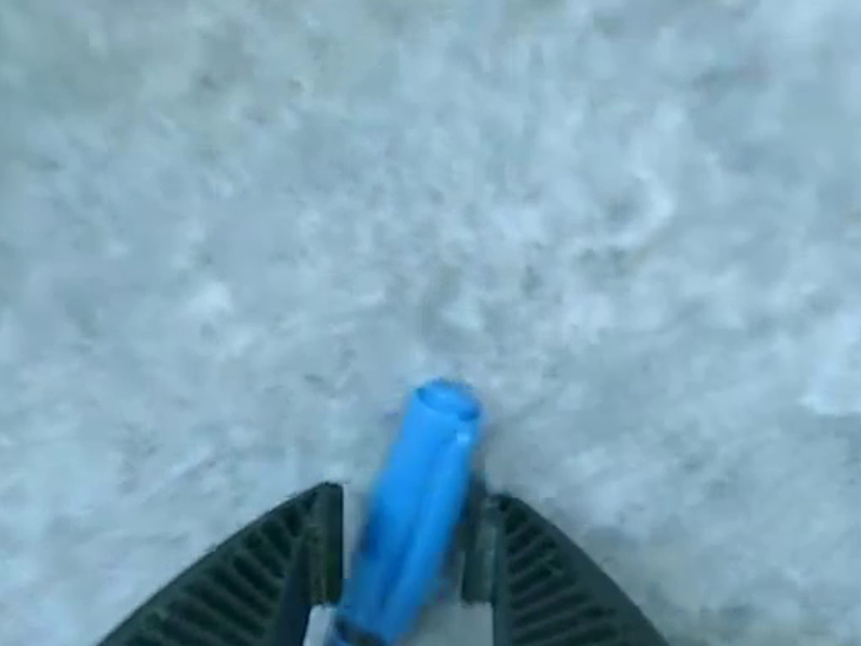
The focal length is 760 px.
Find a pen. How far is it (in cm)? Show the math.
Position in the image: (422, 457)
Edges: (352, 568), (432, 595)
Apparent size = sqrt((432 - 352)**2 + (595 - 568)**2) = 84 px
Real size ~ 1.3 cm
Depth = focal length * real size / apparent size = 760 * 1.3 / 84 = 11.8 cm
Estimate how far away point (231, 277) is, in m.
0.117
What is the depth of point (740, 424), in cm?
11.1
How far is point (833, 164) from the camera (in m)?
0.098
